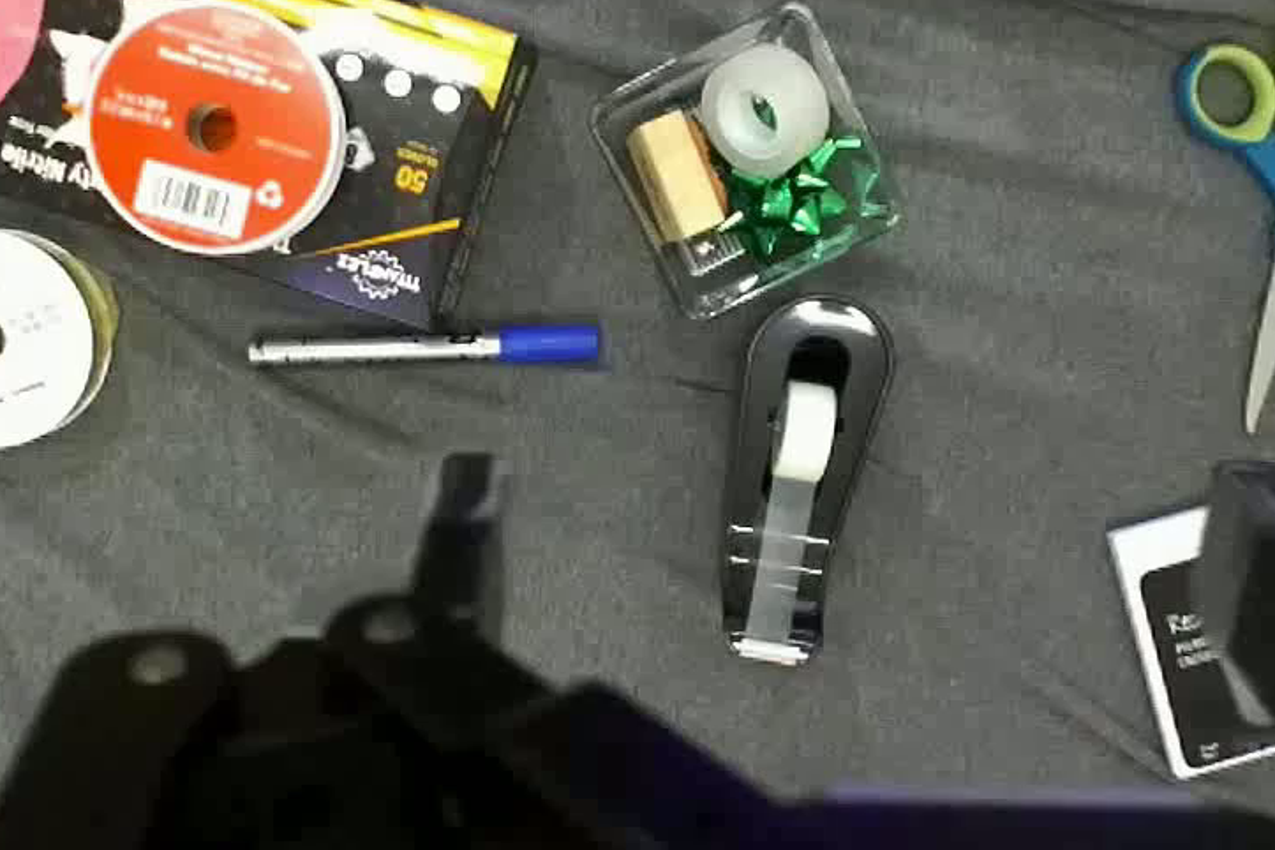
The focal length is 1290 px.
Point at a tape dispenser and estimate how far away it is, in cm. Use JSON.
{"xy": [817, 367], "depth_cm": 57.7}
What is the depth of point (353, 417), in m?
0.618
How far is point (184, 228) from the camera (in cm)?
53.1
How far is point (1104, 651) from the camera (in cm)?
62.6
